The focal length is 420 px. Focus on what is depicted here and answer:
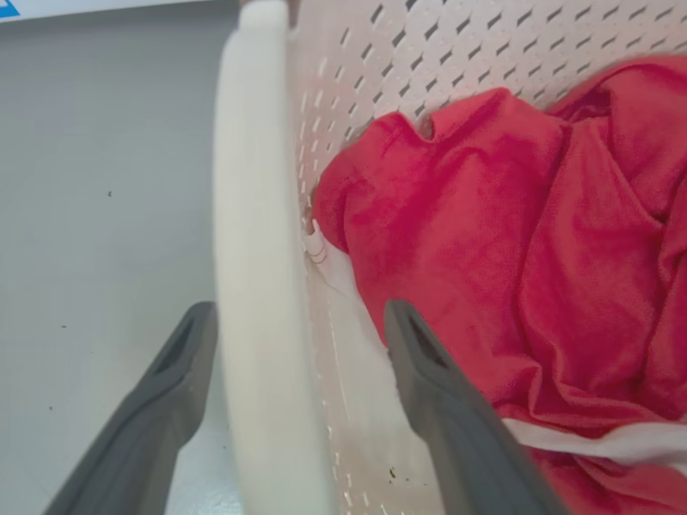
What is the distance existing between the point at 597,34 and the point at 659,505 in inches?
7.04

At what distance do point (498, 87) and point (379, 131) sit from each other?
56 millimetres

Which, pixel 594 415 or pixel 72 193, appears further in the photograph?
pixel 72 193

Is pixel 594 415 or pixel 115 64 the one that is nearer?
pixel 594 415

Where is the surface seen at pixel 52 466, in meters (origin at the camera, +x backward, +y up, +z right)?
(-0.202, -0.110, -0.154)

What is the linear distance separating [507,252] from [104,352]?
198 millimetres

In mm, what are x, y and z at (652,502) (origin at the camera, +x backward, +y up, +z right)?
(-151, -88, 110)

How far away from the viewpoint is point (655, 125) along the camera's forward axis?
0.180 metres

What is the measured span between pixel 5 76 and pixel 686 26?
13.02 inches

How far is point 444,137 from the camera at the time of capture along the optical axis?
183 millimetres

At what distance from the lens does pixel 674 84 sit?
186 mm

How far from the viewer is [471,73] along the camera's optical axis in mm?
179

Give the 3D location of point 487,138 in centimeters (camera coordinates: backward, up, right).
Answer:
(-18.4, 4.9, 6.0)

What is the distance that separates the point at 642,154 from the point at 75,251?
0.883 ft

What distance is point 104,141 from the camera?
0.224 metres

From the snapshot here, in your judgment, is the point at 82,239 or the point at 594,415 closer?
the point at 594,415

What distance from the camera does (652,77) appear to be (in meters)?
0.187

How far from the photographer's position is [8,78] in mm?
224

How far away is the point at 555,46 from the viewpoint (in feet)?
0.585

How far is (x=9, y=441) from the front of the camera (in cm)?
20.3

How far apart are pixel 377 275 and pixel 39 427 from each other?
0.195 m
